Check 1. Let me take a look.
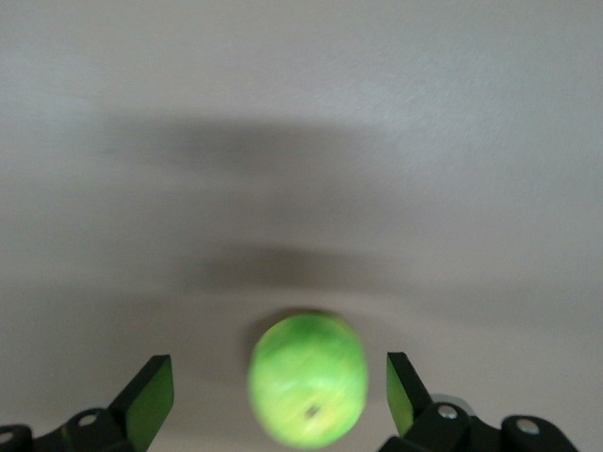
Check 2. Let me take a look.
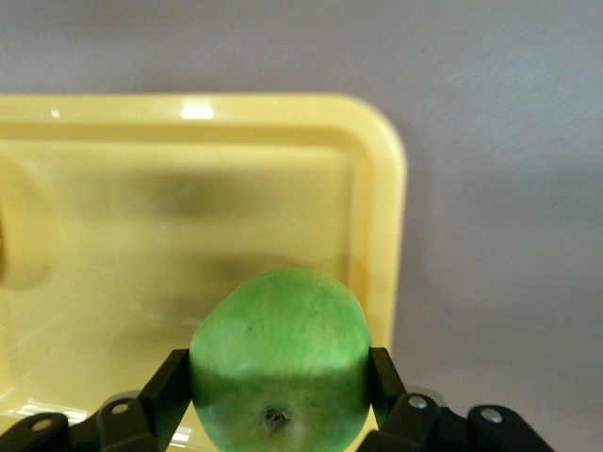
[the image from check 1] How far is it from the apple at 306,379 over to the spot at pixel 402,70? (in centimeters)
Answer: They're about 19.8 cm apart.
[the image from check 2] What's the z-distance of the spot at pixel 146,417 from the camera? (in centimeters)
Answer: About 10.6 cm.
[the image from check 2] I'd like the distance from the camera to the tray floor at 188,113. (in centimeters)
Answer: Approximately 18.4 cm.
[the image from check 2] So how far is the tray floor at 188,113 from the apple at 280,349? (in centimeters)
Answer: About 12.7 cm.
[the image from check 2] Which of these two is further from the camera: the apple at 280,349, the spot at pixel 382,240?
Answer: The spot at pixel 382,240 lies farther out.
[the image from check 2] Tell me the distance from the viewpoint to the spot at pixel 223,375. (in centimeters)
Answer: About 12.4 cm.
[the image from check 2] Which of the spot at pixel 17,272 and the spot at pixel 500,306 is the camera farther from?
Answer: Farther: the spot at pixel 17,272
